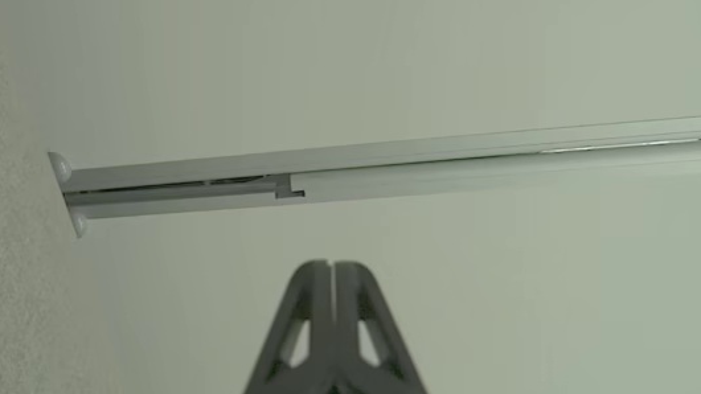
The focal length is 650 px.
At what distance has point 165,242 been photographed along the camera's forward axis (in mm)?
787

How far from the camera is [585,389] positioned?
961mm

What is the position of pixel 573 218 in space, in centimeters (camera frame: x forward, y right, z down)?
(82.1, 28.2, 2.9)

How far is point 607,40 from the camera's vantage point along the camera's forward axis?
0.72m

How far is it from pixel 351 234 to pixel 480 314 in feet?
0.73

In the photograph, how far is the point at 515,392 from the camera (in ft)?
3.12

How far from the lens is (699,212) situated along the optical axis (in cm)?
82.7

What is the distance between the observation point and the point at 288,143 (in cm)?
74.2

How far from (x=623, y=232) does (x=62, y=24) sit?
0.70 metres

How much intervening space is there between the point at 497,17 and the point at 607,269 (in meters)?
0.38

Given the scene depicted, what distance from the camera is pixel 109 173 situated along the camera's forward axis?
73.9 centimetres

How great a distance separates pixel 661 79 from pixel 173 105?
55.0 cm

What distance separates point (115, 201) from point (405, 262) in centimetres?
36.3

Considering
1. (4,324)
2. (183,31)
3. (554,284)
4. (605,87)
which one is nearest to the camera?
(4,324)

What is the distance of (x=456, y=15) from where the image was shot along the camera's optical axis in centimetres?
69.1

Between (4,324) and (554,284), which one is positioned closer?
(4,324)

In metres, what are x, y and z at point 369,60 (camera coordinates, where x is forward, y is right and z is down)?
(0.704, 0.020, -0.146)

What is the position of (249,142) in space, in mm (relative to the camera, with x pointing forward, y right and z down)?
(736, -115, -61)

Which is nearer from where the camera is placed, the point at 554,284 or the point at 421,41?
the point at 421,41

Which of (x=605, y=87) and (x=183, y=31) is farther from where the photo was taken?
(x=605, y=87)

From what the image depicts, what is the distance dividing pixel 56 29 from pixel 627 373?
884 millimetres

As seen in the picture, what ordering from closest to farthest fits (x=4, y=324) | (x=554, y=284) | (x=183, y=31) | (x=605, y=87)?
(x=4, y=324) → (x=183, y=31) → (x=605, y=87) → (x=554, y=284)

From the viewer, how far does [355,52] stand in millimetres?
700
